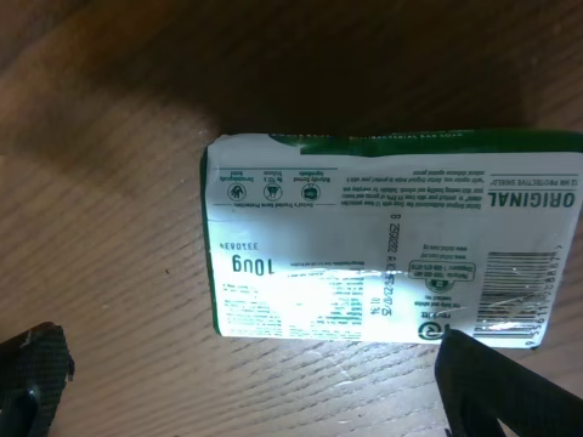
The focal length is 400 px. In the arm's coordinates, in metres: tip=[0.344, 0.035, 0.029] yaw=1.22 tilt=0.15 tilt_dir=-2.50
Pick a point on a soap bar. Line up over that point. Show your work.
Soap bar: pixel (389, 237)
Going straight down, the gripper lands at: (253, 323)
Offset right in the image ~ 0.033 m
Offset up in the image ~ 0.029 m
Image right, in the arm's axes = (cos(yaw), sin(yaw)) = (cos(1.22), sin(1.22)) = (0.344, 0.939)
Image up, in the arm's axes = (-sin(yaw), cos(yaw)) = (-0.939, 0.344)
Move = offset right * image right + offset up * image up = 0.033 * (0.344, 0.939) + 0.029 * (-0.939, 0.344) = (-0.016, 0.041) m
Goal = tip + move = (0.344, 0.035) + (-0.016, 0.041) = (0.328, 0.076) m
Distance to move = sqrt((-0.016)**2 + 0.041**2) = 0.044 m
Already lined up (within 0.02 m)? 0.044 >= 0.02, so no
